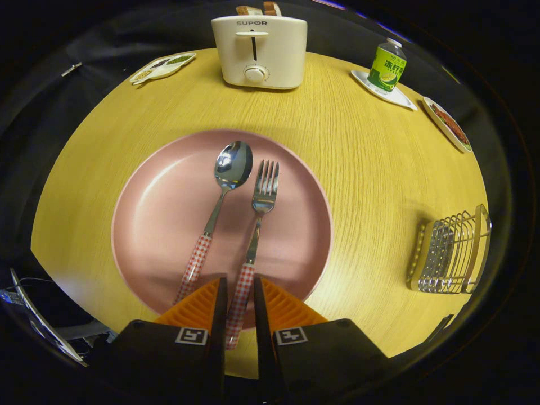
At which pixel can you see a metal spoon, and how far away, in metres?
[232, 166], 0.175 metres

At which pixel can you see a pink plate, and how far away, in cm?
(160, 208), 16.2 cm

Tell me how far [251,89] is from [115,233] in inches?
11.74

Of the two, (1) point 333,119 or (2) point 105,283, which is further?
(1) point 333,119

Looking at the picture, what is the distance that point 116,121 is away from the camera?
0.222 meters

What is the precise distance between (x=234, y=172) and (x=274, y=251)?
93mm

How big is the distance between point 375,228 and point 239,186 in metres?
0.154

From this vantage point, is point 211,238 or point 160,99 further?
point 160,99

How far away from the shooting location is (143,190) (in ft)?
0.516

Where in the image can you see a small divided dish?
[163, 67]

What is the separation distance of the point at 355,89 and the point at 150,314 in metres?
0.526

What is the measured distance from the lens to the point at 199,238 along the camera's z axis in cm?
15.4

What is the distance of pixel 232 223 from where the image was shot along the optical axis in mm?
166

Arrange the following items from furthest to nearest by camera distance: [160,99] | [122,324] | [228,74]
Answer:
[160,99]
[228,74]
[122,324]

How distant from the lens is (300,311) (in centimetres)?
9.0

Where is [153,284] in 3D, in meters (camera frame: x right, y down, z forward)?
(-0.109, 0.091, 0.134)

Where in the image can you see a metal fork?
[265,188]

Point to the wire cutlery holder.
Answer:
(450, 253)

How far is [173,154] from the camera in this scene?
168mm

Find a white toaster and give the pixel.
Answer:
(261, 53)

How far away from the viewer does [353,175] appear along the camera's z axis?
0.647ft

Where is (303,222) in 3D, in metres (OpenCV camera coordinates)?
(0.031, 0.021, 0.166)

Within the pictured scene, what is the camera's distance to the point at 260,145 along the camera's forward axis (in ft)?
0.584
